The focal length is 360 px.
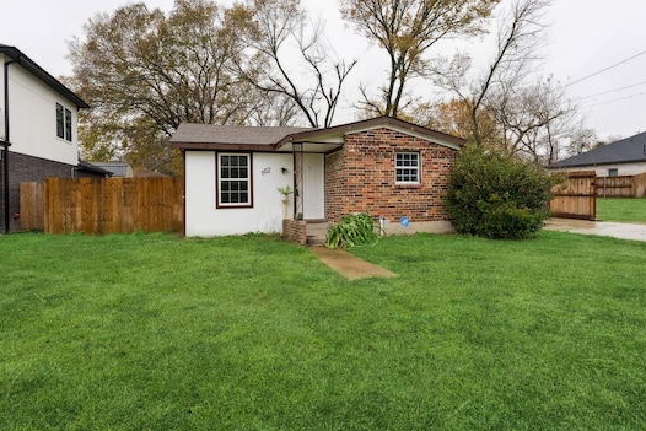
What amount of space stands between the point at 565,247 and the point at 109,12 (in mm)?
25714

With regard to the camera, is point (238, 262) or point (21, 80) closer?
point (238, 262)

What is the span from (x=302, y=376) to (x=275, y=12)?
938 inches

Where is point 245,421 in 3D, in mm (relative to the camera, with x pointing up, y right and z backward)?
(-1284, -493, -2281)

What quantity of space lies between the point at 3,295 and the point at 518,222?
420 inches

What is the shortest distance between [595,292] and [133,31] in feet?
83.5

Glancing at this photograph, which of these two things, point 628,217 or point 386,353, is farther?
point 628,217

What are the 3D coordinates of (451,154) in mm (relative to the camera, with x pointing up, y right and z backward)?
(1890, 3883, -11017)

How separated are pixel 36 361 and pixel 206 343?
138 centimetres

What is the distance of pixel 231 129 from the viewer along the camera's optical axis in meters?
12.1

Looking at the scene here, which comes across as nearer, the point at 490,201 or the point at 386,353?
the point at 386,353

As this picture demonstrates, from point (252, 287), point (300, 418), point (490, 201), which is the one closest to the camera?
point (300, 418)

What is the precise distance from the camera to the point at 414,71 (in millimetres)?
20851

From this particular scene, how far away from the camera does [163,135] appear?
79.8 feet

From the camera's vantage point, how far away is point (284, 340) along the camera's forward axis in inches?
135

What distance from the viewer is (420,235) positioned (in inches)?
402

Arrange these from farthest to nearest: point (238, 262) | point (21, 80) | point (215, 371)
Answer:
point (21, 80), point (238, 262), point (215, 371)

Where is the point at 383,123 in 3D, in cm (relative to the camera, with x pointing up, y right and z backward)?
(262, 170, -1011)

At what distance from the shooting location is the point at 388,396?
102 inches

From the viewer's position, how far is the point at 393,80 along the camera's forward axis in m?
20.9

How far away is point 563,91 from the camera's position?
2486 cm

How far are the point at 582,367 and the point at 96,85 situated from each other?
2564cm

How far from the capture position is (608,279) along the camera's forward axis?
5.73 m
